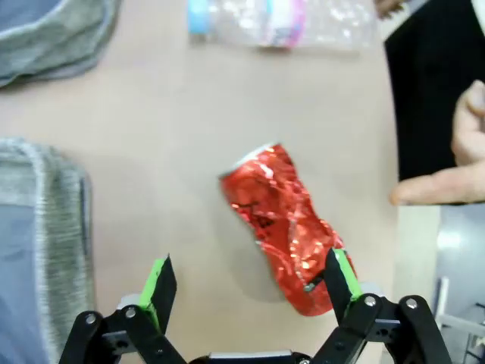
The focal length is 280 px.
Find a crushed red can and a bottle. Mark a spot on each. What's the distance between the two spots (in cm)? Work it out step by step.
Crushed red can: pixel (263, 189), depth ~ 17.2 cm
Bottle: pixel (263, 23), depth ~ 18.8 cm
Difference across the image ~ 12.9 cm
Depth difference = 18.8 - 17.2 = 1.6 cm
Distance = sqrt(difference across the image**2 + depth difference**2) = sqrt(12.9**2 + 1.6**2) = 13.0 cm
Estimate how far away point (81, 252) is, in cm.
17.7
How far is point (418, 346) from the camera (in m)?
0.065
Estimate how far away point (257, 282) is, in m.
0.211
